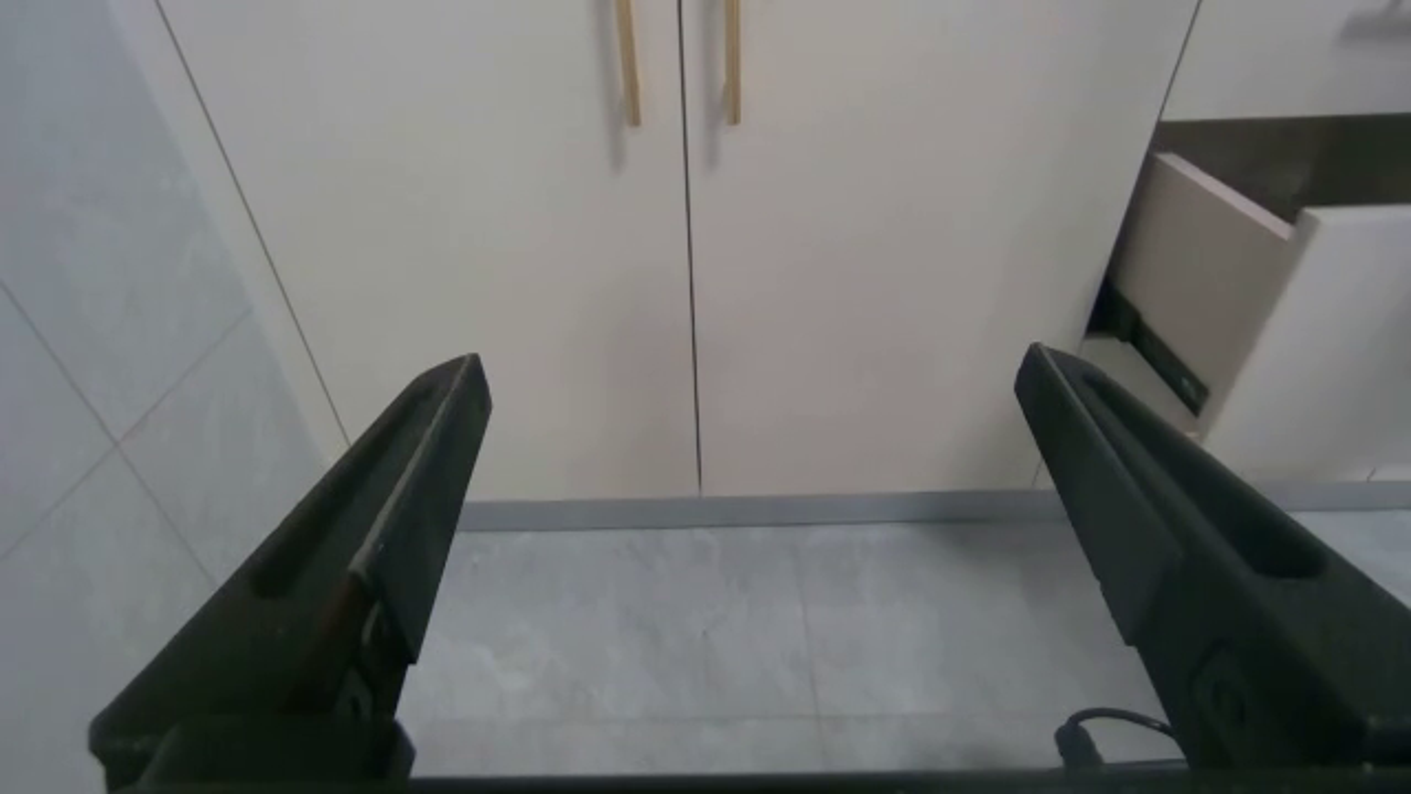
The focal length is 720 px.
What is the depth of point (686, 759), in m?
0.77
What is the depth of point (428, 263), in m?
0.72
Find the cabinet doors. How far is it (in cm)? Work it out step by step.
Pixel: (882, 219)
Edge pixels: (693, 247), (1110, 247)
Apparent span = 1110 - 693 = 417 px
Actual span ≈ 40.7 cm
Distance = focal length * actual span / apparent span = 720 * 40.7 / 417 = 70.3 cm
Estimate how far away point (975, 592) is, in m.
0.93
